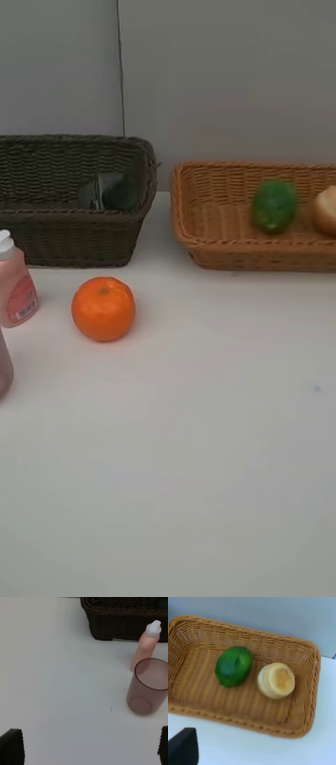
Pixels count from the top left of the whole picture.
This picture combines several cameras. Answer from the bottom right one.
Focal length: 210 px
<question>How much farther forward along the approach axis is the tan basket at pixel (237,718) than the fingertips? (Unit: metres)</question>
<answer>Roughly 0.193 m.</answer>
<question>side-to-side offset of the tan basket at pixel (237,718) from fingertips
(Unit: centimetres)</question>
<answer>My estimate is 4.2 cm to the left.</answer>
